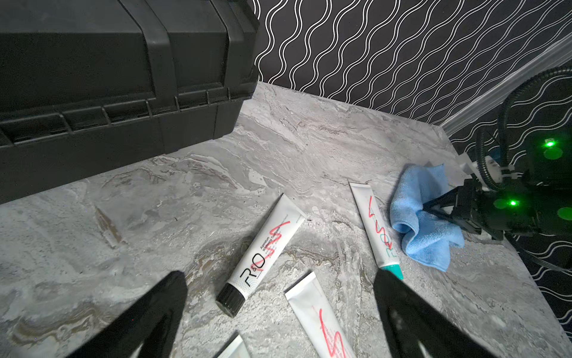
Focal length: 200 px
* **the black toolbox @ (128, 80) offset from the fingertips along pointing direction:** 4 inches.
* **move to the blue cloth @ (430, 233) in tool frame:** Right 10 inches, down 6 inches, forward 8 inches.
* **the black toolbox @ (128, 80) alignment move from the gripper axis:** Left 5 inches, up 3 inches.
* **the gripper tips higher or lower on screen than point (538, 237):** Lower.
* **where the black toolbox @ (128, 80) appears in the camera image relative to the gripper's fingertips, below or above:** Above.
